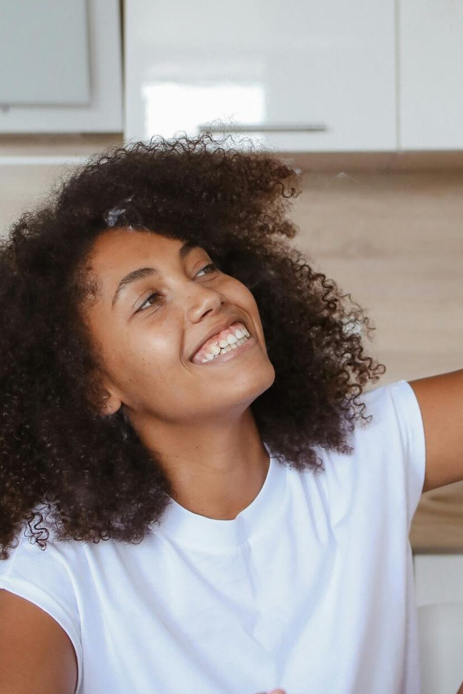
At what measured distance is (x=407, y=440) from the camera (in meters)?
1.45

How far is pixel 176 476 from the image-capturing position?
4.58 feet

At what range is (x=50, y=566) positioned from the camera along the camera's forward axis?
121 centimetres

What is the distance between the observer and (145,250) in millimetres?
1382

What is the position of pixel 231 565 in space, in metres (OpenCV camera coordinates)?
(0.00, 0.21, 1.30)

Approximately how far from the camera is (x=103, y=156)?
1.60 metres

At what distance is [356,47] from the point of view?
2.35 meters

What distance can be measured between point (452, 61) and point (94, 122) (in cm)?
69

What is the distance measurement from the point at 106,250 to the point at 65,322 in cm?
9

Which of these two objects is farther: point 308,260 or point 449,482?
point 308,260

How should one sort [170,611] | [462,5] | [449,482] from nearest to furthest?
[170,611], [449,482], [462,5]

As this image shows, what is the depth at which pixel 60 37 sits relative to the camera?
2.43 m

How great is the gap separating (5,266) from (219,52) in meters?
1.03

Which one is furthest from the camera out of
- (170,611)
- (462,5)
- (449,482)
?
(462,5)

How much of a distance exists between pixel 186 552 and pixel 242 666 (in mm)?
129

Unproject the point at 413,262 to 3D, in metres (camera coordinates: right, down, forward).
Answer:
(0.37, -0.17, 2.71)

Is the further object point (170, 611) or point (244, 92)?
point (244, 92)

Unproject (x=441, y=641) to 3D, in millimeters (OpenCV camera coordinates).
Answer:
(216, 302, 1404)

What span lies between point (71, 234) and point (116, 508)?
12.2 inches

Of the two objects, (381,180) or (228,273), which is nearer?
(228,273)

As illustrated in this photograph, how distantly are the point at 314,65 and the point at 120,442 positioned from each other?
1.14 meters

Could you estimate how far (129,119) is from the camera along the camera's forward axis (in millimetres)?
2364

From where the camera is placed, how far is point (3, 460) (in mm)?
1376
